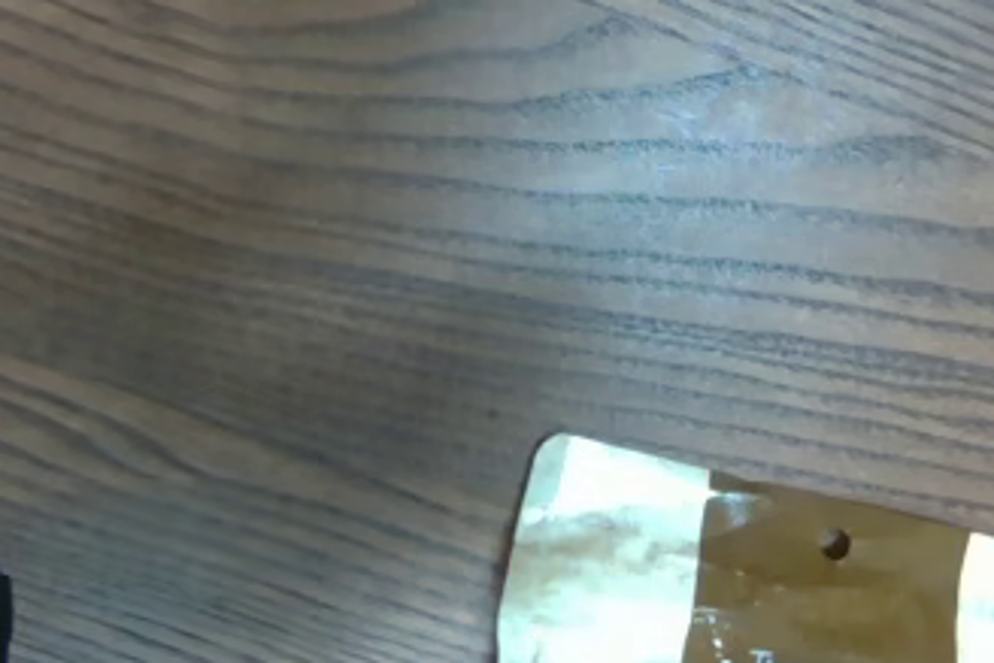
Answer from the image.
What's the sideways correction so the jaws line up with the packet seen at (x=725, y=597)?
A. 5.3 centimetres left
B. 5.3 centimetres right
B. 5.3 centimetres right
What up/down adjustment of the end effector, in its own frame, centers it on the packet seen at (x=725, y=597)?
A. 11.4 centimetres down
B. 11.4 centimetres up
A. 11.4 centimetres down
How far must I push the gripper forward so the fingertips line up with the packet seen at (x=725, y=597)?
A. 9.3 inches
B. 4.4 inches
B. 4.4 inches
